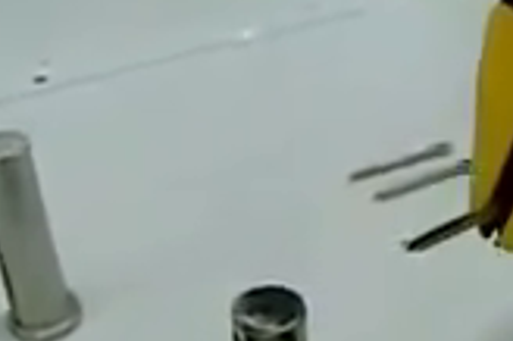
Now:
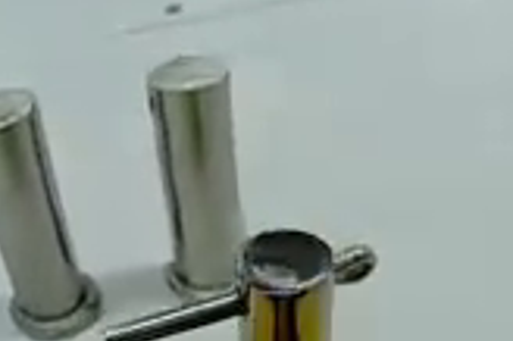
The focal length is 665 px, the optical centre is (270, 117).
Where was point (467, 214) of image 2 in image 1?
[280, 255]
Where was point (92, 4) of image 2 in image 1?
out of view
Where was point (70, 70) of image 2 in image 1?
out of view
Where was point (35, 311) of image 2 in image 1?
out of view
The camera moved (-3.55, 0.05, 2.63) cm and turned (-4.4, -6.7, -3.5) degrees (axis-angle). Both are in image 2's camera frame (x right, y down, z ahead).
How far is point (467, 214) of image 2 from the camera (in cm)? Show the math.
Same point in image 1: (280, 255)
Lens distortion: too large to triangulate
Estimated depth ≈ 20.8 cm
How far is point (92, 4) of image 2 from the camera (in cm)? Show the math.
Same point in image 1: out of view, so can't triangulate
Estimated depth ≈ 41.2 cm
